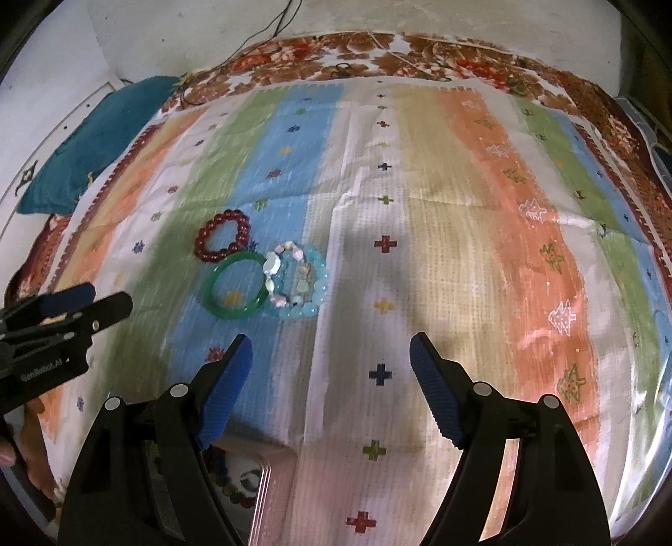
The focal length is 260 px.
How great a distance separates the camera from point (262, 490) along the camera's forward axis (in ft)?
0.32

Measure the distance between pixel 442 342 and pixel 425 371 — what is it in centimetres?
9.8

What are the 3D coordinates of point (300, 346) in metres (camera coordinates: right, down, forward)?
(-0.028, 0.057, 0.199)

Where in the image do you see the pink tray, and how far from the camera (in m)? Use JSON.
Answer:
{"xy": [272, 487], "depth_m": 0.107}

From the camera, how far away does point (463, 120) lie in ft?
1.14

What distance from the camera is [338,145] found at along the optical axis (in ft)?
1.06

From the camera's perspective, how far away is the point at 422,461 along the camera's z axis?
13.8 centimetres

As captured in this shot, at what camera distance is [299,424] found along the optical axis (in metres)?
0.17

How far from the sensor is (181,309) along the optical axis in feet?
0.76

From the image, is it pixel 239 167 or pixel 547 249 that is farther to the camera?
pixel 239 167

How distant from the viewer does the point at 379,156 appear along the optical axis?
0.30 meters

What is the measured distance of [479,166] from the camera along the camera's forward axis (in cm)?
27.9

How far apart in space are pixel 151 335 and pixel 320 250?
0.20m

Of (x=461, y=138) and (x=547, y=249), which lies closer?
(x=547, y=249)

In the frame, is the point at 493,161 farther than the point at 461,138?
No

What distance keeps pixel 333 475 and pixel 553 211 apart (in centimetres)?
36.9

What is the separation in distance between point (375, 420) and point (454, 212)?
20.8 centimetres

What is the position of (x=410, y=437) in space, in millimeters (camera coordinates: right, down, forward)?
(53, 114, 150)
